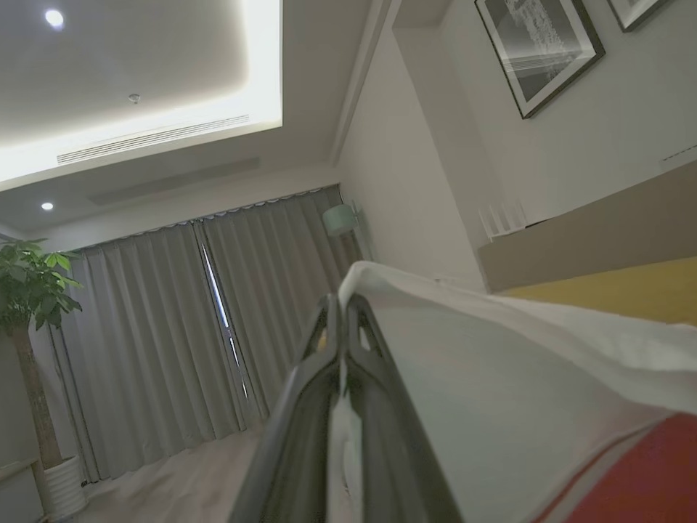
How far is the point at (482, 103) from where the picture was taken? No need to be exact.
~181cm.
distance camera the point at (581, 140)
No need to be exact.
~136cm.
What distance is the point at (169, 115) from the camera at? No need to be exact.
~261cm.
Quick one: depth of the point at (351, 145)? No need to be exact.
~307cm.
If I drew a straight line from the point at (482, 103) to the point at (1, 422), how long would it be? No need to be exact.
~356cm.
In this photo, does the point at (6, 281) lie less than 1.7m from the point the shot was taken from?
Nope.
